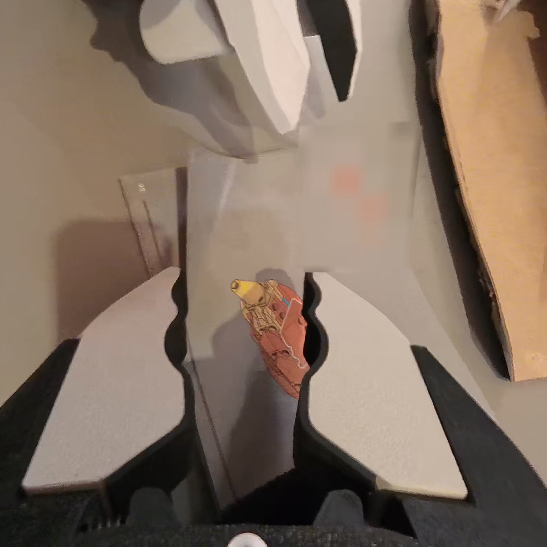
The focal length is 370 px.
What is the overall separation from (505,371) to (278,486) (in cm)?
13.9

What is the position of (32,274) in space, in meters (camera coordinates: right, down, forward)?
(-0.100, 0.002, 0.147)

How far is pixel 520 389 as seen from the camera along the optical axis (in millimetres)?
206

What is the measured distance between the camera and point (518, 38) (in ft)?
0.93

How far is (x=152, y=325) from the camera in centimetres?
9.5

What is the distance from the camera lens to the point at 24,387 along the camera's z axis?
7.3cm

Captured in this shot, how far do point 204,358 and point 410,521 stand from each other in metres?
0.11

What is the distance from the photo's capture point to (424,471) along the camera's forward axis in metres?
0.07

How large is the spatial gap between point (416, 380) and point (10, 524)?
80 millimetres

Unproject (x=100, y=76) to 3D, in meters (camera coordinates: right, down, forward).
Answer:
(-0.084, -0.093, 0.182)

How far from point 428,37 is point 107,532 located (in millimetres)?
301

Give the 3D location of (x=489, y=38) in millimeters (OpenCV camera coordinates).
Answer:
(142, -154, 274)

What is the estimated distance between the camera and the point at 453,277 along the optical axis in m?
0.21

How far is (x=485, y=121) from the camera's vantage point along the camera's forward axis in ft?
0.82

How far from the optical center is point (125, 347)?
0.09m

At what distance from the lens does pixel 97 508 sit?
57 mm
